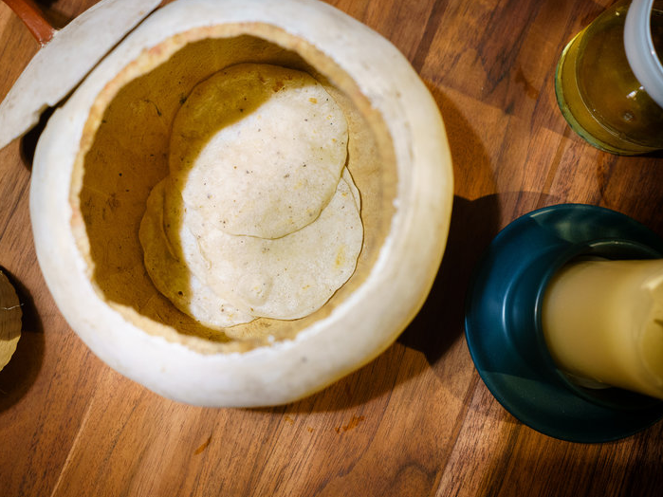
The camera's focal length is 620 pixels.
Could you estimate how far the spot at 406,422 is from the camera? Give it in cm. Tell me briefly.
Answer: Somewhere near 39.3 cm.
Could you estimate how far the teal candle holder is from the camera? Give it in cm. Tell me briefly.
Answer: Somewhere near 34.3 cm.
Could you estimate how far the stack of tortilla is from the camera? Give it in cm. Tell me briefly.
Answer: Somewhere near 36.5 cm.
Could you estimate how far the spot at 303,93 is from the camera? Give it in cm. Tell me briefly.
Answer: Somewhere near 35.7 cm.
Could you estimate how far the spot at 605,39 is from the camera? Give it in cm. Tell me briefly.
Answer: Somewhere near 38.7 cm.
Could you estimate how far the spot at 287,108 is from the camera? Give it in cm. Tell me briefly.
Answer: Somewhere near 35.7 cm.
